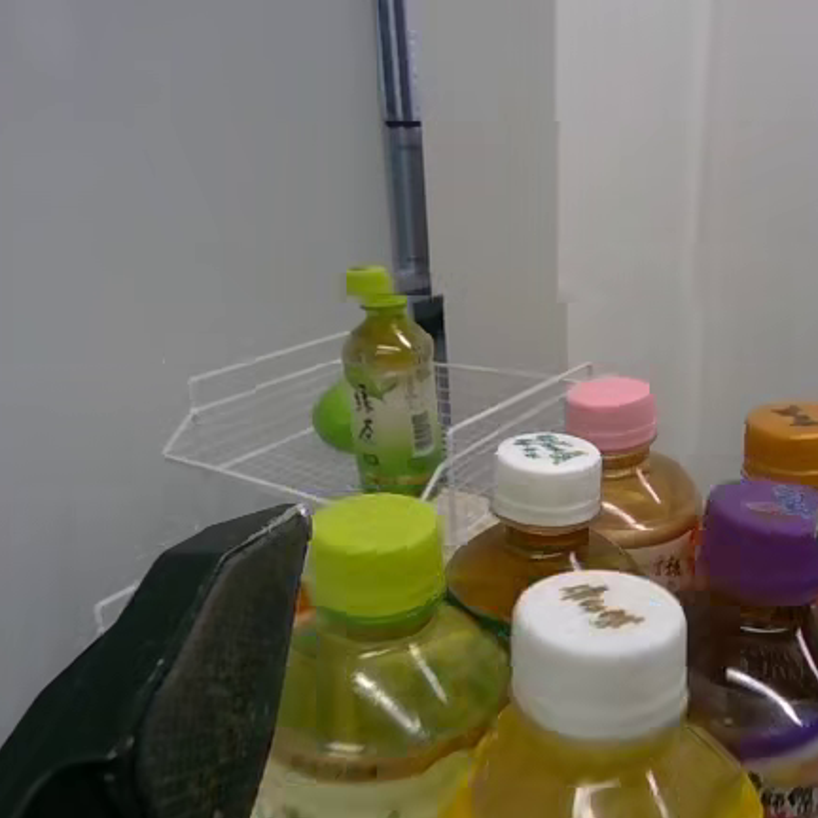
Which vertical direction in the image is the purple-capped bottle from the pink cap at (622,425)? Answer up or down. Down
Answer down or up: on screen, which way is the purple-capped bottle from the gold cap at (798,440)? Down
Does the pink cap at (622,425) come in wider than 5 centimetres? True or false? False
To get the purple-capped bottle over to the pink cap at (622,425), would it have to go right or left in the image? Left
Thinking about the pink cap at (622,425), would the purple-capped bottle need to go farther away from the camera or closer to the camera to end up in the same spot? Farther
